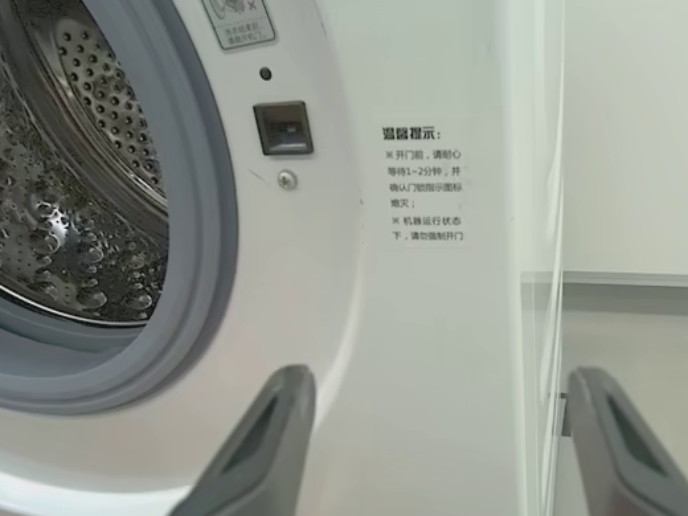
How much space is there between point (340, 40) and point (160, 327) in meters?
0.173

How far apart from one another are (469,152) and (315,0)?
0.070 meters

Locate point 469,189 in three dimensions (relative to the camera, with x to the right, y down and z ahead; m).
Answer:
(0.045, -0.024, 0.232)

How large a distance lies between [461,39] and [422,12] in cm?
1.5

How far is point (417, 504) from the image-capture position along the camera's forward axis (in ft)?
1.040

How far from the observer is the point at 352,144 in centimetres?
23.9

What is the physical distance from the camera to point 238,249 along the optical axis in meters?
0.298

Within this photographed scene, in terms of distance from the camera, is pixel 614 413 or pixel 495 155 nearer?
pixel 614 413

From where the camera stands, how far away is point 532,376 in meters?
0.310

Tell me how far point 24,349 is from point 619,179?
0.691 metres

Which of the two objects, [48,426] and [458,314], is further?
[48,426]

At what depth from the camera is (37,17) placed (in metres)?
0.647

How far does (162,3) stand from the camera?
259 millimetres

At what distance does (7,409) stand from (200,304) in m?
0.182

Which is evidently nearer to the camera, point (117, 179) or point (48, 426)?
point (48, 426)

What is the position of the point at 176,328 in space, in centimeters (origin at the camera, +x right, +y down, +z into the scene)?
(-8.1, 3.5, 32.5)

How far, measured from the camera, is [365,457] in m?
0.310

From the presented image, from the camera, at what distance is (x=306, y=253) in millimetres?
286

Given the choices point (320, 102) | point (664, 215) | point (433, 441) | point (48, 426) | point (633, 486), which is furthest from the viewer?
point (664, 215)

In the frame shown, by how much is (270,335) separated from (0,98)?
18.06 inches

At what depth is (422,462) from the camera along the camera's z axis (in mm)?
302

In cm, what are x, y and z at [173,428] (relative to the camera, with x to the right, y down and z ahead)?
(-9.5, 9.6, 37.0)

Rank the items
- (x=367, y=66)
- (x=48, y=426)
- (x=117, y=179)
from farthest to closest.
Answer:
(x=117, y=179), (x=48, y=426), (x=367, y=66)
